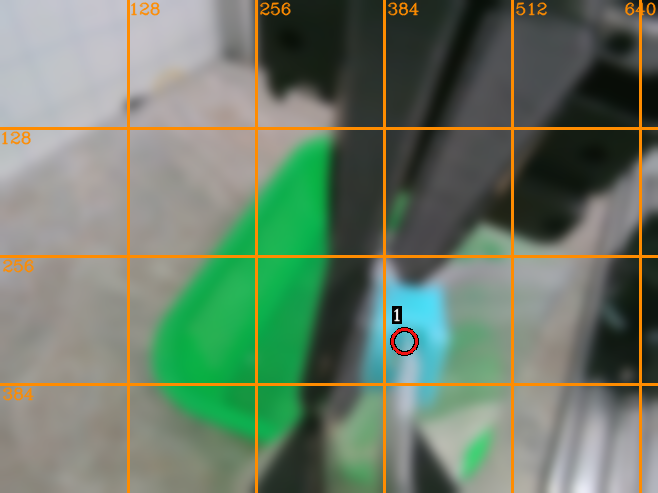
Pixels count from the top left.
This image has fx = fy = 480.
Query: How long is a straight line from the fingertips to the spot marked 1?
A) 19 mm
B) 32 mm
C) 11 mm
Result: B) 32 mm
